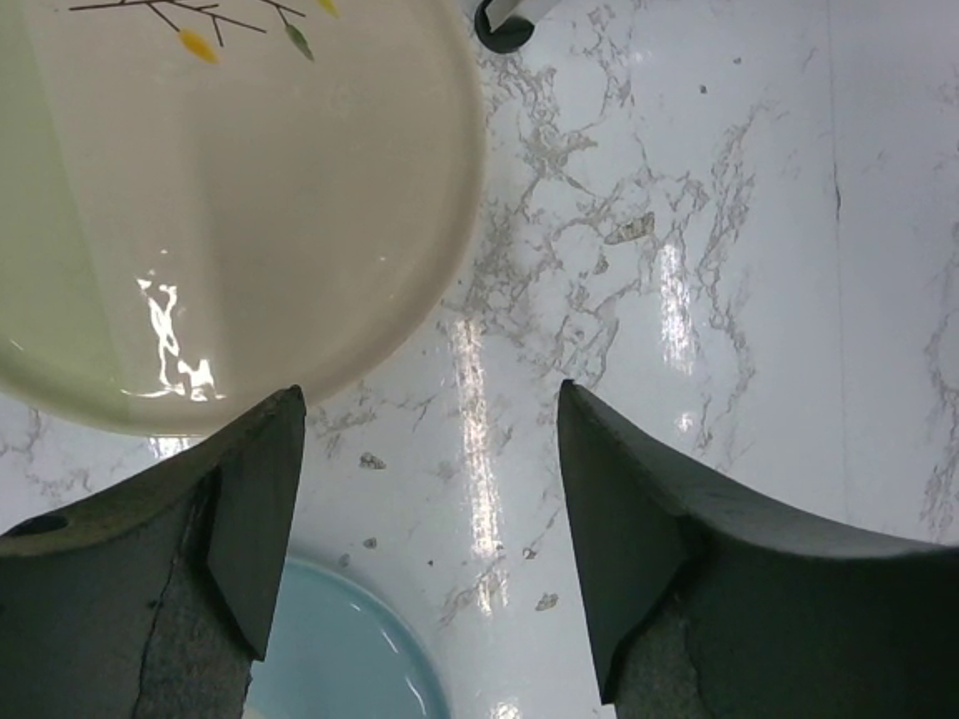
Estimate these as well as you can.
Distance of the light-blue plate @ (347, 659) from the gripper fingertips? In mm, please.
164 mm

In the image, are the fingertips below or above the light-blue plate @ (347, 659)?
above

